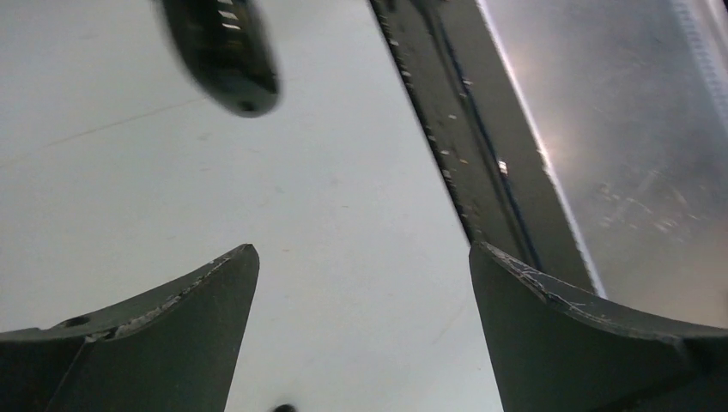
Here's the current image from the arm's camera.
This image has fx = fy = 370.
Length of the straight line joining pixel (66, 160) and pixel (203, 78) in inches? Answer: 8.7 in
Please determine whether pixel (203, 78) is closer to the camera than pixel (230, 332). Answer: yep
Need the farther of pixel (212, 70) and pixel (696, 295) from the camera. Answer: pixel (696, 295)
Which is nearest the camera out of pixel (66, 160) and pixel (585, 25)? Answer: pixel (66, 160)
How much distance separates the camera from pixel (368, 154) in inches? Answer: 13.0 in
